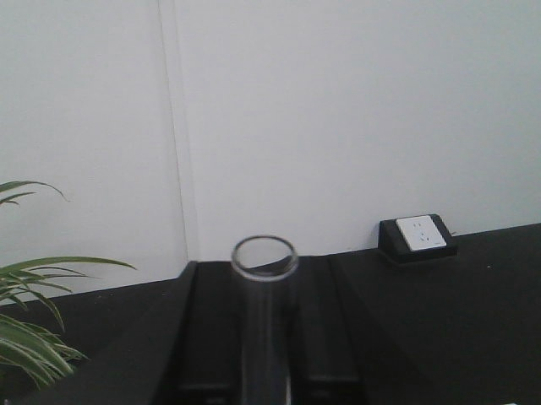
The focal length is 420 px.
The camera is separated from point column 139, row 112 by 78 cm.
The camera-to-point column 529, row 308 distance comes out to 74 cm.
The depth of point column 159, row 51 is 76 cm.
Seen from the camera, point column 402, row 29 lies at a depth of 86 cm.
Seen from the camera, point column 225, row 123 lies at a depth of 83 cm.
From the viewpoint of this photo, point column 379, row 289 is 82 cm away.
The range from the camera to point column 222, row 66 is 79 cm.
